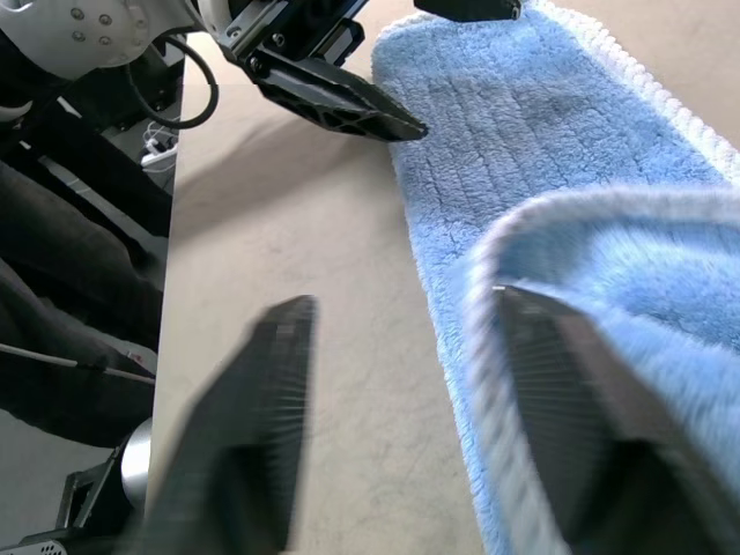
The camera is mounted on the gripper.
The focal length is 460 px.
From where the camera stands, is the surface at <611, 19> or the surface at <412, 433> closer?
The surface at <412, 433>
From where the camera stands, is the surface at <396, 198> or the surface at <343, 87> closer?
The surface at <343, 87>
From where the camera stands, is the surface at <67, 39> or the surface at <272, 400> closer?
The surface at <272, 400>
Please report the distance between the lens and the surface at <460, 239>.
6.6 inches
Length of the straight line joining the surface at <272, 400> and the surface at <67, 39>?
9.5 inches
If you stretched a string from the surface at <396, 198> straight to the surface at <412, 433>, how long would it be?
4.1 inches
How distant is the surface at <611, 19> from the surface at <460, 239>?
5.9 inches
